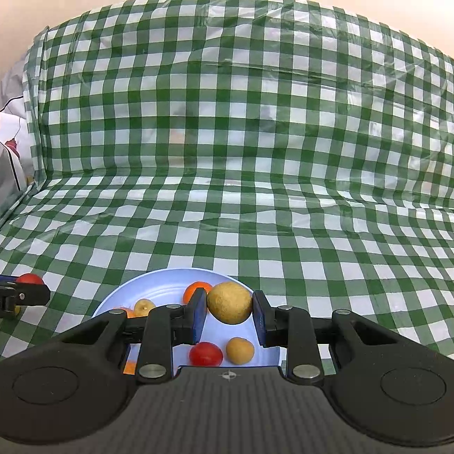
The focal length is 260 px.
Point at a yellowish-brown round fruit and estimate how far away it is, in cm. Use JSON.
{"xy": [229, 301], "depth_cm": 13.4}
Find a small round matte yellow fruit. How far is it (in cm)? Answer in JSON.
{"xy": [140, 308], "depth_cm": 26.2}
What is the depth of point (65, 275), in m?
0.32
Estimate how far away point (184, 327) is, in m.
0.10
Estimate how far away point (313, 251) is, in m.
0.38
